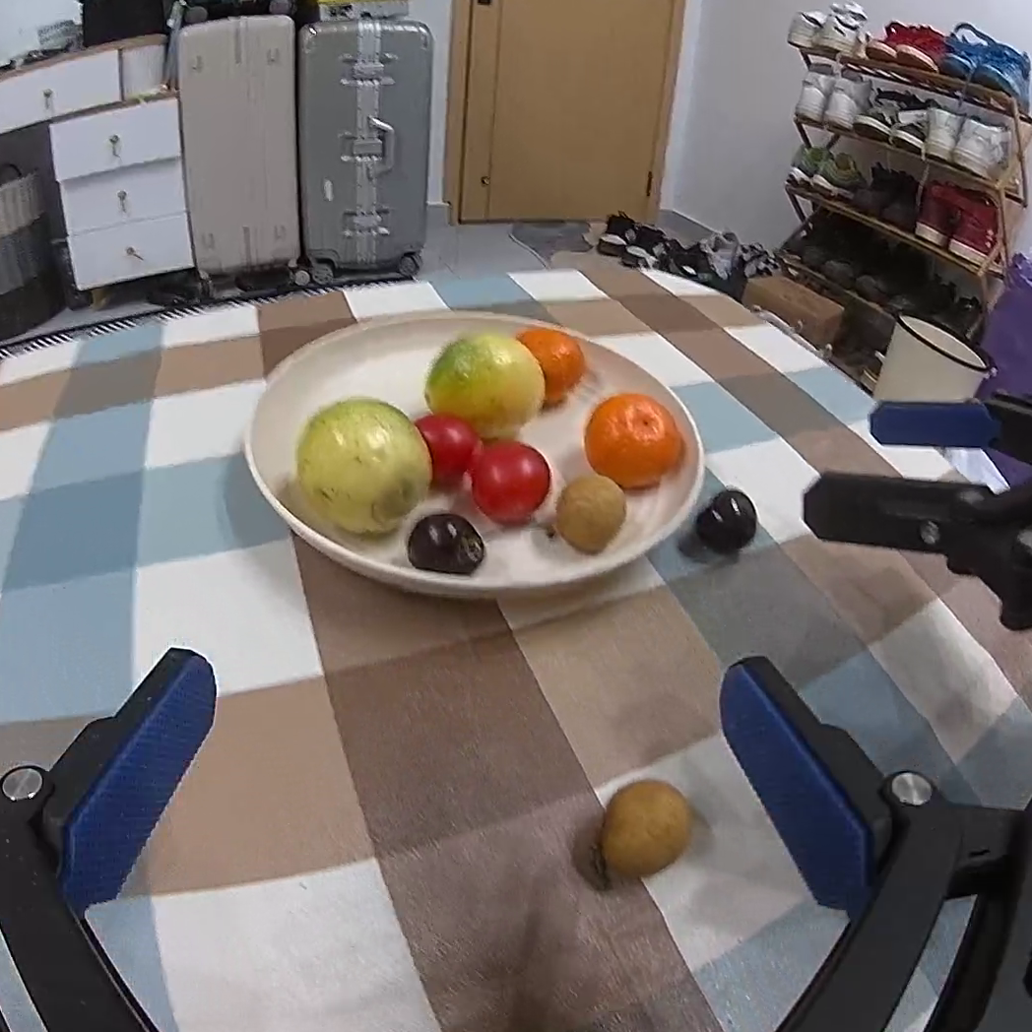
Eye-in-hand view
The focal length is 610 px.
Q: Rotate this picture by 180°. Which side is the dark cherry at pixel (441, 544) on relative to the small brown fruit at pixel (643, 837), right or left?
A: Right.
Q: Which side of the photo, bottom or top, should a crop start from so that the dark cherry at pixel (441, 544) disappears before the small brown fruit at pixel (643, 837)?
A: Top.
Q: Suppose this picture is shown in an ordinary, unmirrored preview. Does the dark cherry at pixel (441, 544) appear on the left or right side of the small brown fruit at pixel (643, 837)?
A: Left.
